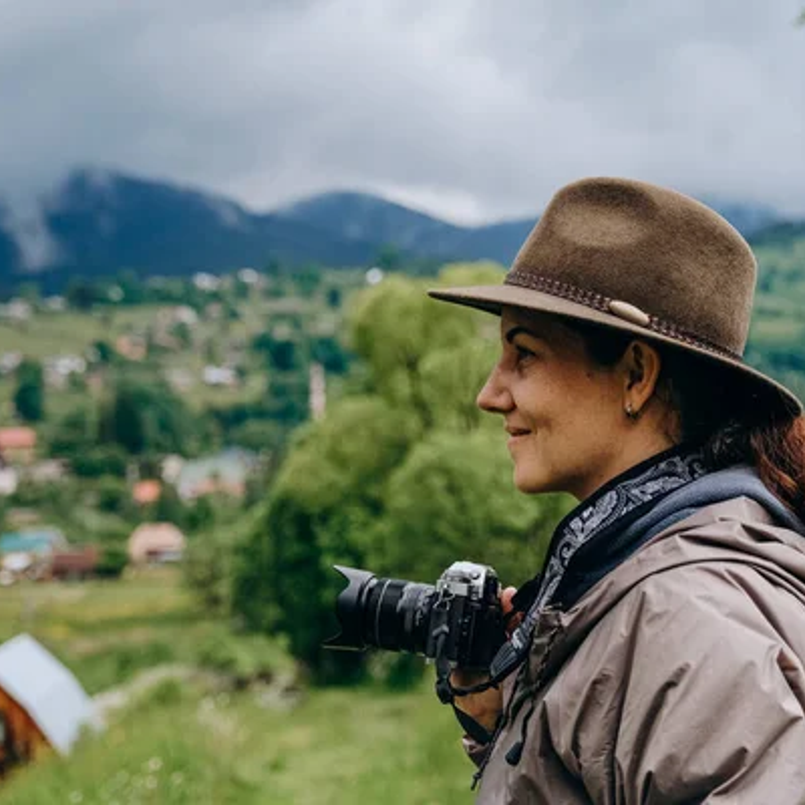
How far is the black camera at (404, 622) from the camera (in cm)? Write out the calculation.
Opposite edges: (336, 603), (507, 624)
True span: about 32.2 cm
Span in pixels = sqrt((507 - 336)^2 + (624 - 603)^2) = 172 px
Focal length: about 1090 px
Distance from the camera = focal length * true span / span in pixels = 1090 * 32.2 / 172 = 204.1 cm
